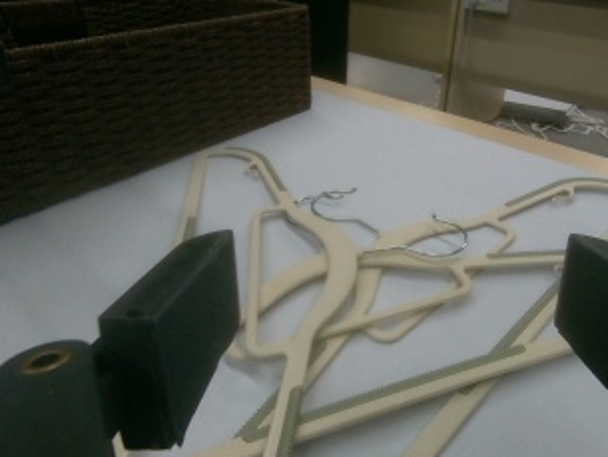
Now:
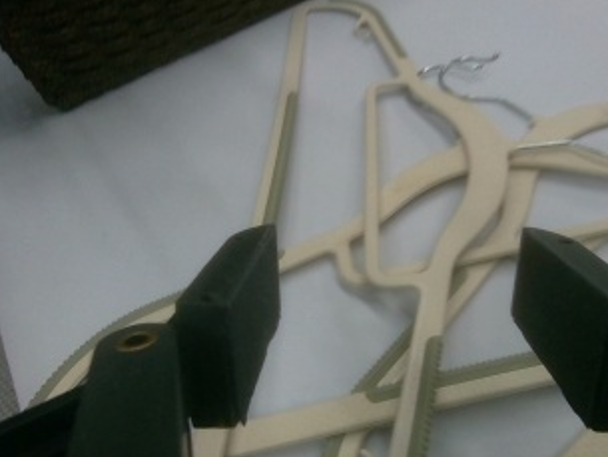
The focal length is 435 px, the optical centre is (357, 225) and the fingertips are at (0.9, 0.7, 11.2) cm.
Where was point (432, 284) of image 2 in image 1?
[297, 350]
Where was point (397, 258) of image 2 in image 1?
[271, 337]
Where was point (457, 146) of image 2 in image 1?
[321, 253]
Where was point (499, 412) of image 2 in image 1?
[346, 439]
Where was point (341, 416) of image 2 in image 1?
[222, 456]
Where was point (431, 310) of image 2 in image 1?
[295, 367]
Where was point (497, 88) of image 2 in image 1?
[354, 212]
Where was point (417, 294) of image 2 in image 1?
[285, 359]
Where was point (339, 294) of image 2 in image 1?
[226, 370]
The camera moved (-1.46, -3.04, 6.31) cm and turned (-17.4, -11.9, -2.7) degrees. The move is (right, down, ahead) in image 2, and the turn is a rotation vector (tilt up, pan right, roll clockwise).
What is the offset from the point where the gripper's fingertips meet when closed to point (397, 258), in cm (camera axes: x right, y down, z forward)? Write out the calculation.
Match in image 1: (271, 337)
Lens distortion: small
Without the rotation = (271, 337) rotated by (17.4, 11.9, 2.7) degrees = (362, 199)
Parallax in y = 199 - 258 = -59 px
Pixels from centre = 199 - 225 = -26 px
Depth = (focal length × move down - pixels from centre × move ahead) / parallax = (435 × (-3.04) - (-26) × 6.31) / (-59) = (-1322.4 - (-164.06)) / (-59) = -1158.34 / (-59) = 19.6 cm
Right of the camera = (x - centre x) × depth / focal length = (397 - 357) × 19.6 / 435 = 1.8 cm
Down from the camera = (y - centre y) × depth / focal length = (258 - 225) × 19.6 / 435 = 1.5 cm
From the fingertips = (right, down, depth) - fingertips = (1.8, 1.5, 19.6) - (0.9, 0.7, 11.2) = (0.9, 0.8, 8.4) cm
Between the fingers? no
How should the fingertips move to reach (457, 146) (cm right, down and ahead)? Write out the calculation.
Match in image 1: (321, 253)
Lens distortion: small
Without the rotation = (321, 253) rotated by (17.4, 11.9, 2.7) degrees = (415, 119)
Parallax in x = 415 - 457 = -42 px
Pixels from centre = 415 - 357 = 58 px
Depth = (focal length × move right - pixels from centre × move ahead) / parallax = (435 × (-1.46) - 58 × 6.31) / (-42) = (-635.1 - 365.98) / (-42) = -1001.08 / (-42) = 23.8 cm
Right of the camera = (x - centre x) × depth / focal length = (457 - 357) × 23.8 / 435 = 5.5 cm
Down from the camera = (y - centre y) × depth / focal length = (146 - 225) × 23.8 / 435 = -4.3 cm
From the fingertips = (right, down, depth) - fingertips = (5.5, -4.3, 23.8) - (0.9, 0.7, 11.2) = (4.6, -5.0, 12.6) cm
Between the fingers? no
